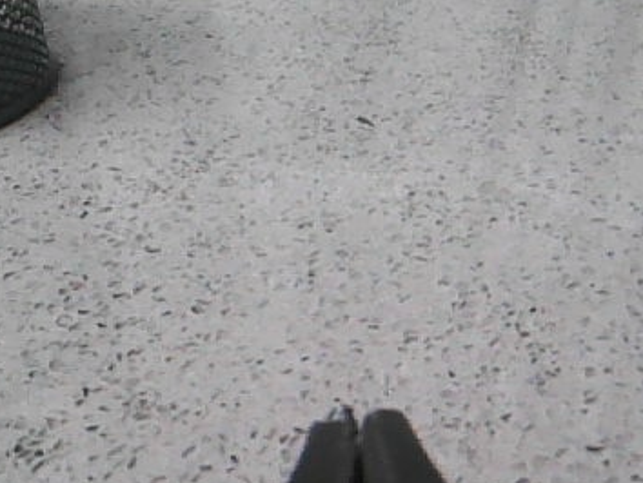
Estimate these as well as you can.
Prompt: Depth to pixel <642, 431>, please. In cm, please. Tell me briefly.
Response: The z-distance from the camera to pixel <642, 431> is 16.5 cm.

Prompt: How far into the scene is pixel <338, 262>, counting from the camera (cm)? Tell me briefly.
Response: Pixel <338, 262> lies at roughly 20.9 cm from the camera.

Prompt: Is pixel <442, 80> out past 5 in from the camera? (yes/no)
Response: yes

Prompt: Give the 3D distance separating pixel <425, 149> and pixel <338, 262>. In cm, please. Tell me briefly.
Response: Taking depth into account, pixel <425, 149> and pixel <338, 262> are 5.4 cm apart.

